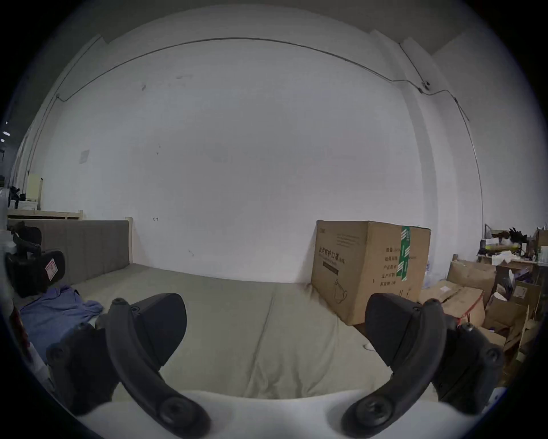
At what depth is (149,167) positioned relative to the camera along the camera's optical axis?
104.7 cm

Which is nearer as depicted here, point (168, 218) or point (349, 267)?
point (349, 267)

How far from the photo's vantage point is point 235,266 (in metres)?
1.134

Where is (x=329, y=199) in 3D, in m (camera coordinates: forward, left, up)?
(1.221, -0.440, 0.159)

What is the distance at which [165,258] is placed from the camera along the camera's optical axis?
106.4cm

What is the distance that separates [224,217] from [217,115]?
0.848m

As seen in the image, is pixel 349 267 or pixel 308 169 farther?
pixel 308 169

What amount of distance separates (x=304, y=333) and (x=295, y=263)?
650 millimetres

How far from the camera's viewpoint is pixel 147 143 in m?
1.038

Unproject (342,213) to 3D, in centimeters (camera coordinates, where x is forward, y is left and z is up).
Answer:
(123.5, -55.3, 5.1)

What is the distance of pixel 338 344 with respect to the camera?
472 mm

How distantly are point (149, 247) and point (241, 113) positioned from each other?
4.332 ft

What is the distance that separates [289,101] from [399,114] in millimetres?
1437

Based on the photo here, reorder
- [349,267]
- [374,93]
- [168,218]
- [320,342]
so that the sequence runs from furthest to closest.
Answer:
[374,93], [168,218], [349,267], [320,342]

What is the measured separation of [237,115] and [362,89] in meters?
1.448

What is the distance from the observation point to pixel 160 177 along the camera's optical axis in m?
1.063

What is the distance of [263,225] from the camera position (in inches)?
45.78

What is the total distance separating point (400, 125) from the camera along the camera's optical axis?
130.4 cm

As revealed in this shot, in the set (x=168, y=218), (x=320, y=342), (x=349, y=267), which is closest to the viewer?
(x=320, y=342)

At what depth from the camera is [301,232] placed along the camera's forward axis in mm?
1199

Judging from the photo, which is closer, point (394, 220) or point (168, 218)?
point (168, 218)

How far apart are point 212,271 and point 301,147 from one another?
3.849ft

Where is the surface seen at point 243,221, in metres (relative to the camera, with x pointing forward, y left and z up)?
(1.145, 0.221, -0.012)
